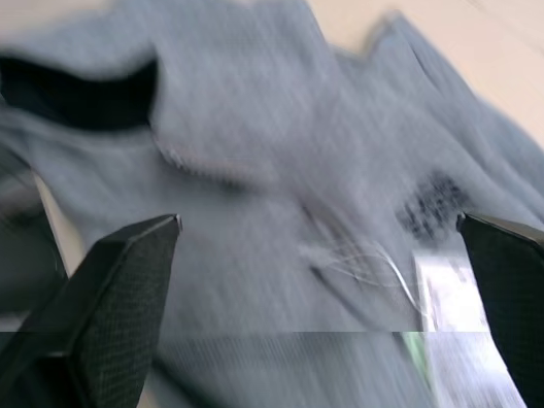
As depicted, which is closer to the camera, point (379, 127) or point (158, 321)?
point (158, 321)

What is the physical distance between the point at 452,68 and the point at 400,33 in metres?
0.043

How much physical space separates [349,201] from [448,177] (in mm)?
57

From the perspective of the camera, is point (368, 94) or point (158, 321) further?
point (368, 94)

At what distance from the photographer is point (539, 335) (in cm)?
6.9

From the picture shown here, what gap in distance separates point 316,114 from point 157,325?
0.470 ft

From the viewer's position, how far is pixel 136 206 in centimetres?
19.9

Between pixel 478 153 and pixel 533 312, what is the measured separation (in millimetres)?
179

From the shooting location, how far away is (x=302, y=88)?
20.2cm

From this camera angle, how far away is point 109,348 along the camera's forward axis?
0.065 m

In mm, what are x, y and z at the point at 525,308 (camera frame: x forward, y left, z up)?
(73, -47, -19)

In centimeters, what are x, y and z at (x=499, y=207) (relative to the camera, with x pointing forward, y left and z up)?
(21.2, -12.2, -0.2)

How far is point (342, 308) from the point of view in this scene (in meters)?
0.187

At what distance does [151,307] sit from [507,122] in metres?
0.245

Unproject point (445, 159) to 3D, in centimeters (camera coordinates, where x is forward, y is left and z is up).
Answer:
(21.6, -9.4, 2.4)

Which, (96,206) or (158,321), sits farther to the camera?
(96,206)

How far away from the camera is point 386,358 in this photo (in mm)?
174

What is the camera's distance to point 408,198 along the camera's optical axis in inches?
8.33

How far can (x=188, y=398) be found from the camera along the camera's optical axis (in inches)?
6.43

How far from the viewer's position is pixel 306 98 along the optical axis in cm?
20.2

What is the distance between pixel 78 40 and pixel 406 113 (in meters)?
0.204
